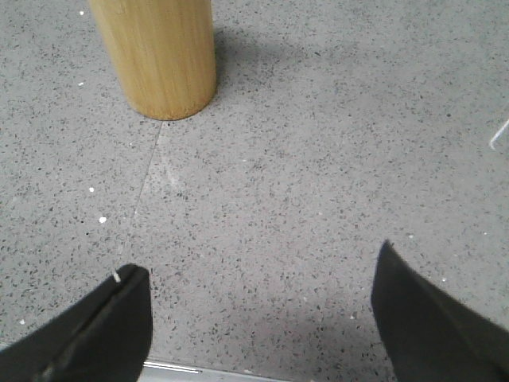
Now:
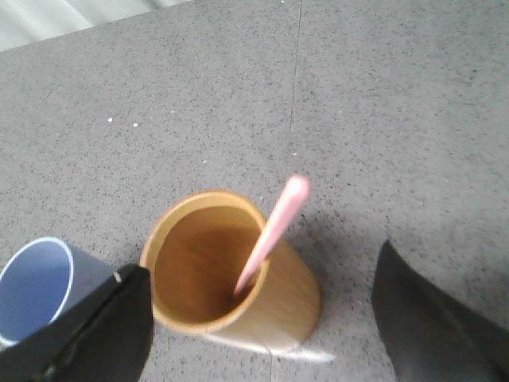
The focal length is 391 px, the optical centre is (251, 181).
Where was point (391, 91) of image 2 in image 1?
out of view
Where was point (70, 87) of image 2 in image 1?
out of view
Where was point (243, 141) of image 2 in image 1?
out of view
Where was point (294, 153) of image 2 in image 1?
out of view
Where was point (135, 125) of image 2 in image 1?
out of view
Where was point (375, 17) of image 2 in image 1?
out of view
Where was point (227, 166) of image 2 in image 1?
out of view
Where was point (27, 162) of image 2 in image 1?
out of view
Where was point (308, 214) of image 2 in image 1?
[215, 27]
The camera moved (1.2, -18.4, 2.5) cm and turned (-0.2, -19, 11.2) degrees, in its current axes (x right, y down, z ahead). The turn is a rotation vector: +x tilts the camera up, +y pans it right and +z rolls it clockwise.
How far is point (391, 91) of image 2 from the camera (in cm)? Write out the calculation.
Match in image 1: out of view, so can't triangulate
Estimated depth ≈ 38.2 cm
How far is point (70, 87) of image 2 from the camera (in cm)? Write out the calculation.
Match in image 1: out of view, so can't triangulate
Estimated depth ≈ 58.8 cm
